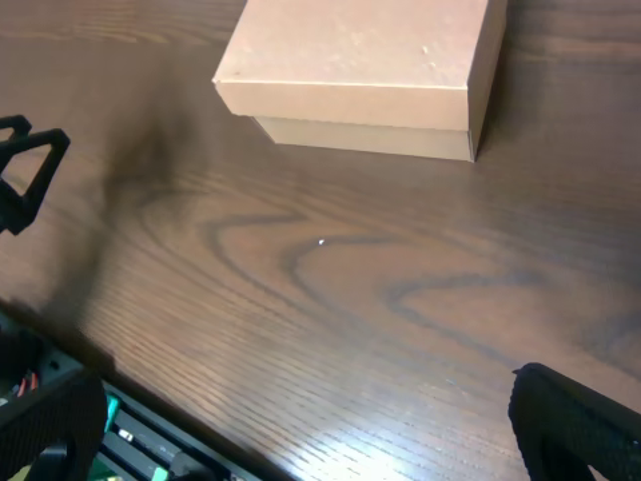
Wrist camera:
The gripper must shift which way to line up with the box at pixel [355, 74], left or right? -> right
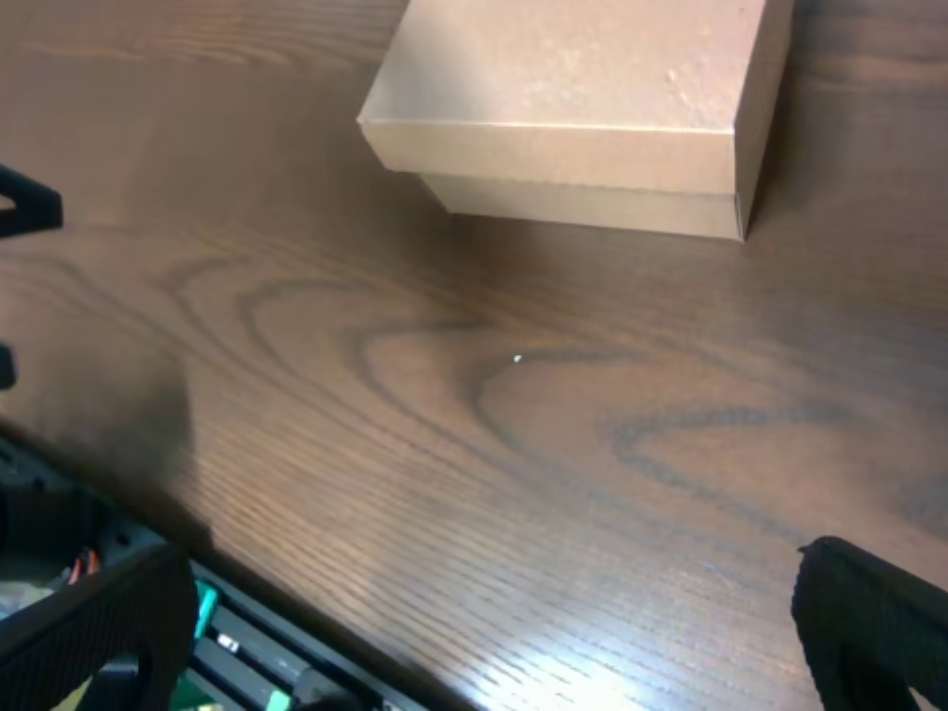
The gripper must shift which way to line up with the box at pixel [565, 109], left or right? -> right
